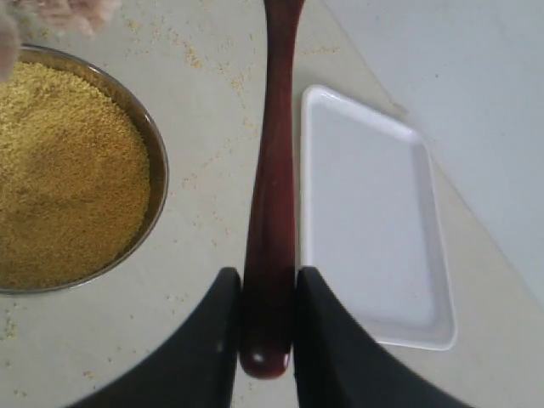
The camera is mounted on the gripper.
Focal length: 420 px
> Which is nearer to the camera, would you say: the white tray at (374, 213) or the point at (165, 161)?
The point at (165, 161), I think.
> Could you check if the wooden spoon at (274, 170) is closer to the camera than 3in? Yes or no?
no
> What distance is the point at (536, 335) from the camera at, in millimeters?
Its depth is about 547mm.
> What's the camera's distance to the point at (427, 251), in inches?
Estimated at 19.0in.
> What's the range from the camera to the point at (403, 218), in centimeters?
The camera is 48.3cm from the point at (403, 218).
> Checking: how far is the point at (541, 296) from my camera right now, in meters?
Close to 0.551m.
